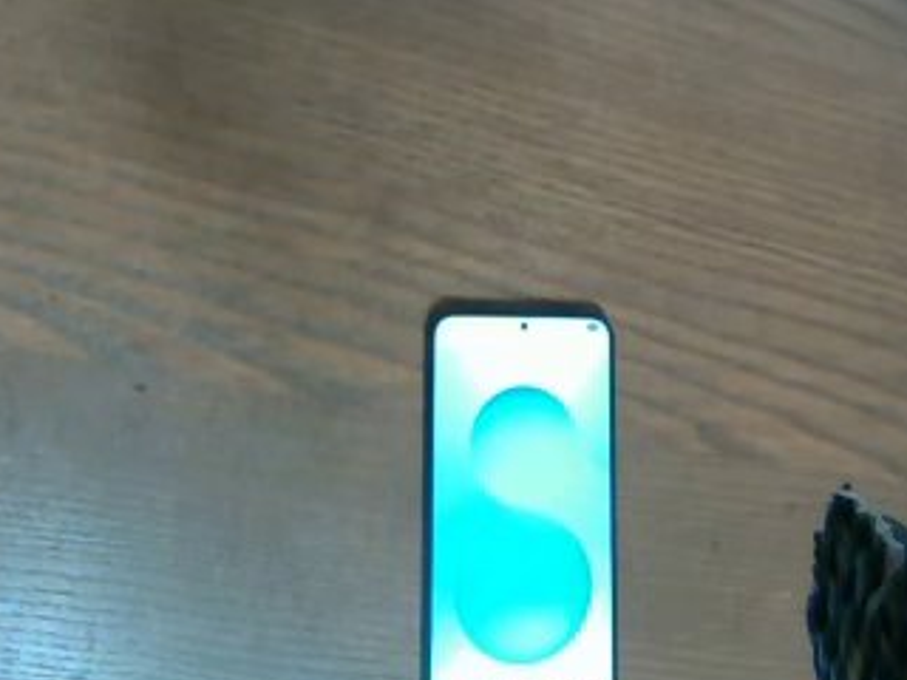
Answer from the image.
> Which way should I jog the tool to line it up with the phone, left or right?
right
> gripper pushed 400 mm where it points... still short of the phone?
no
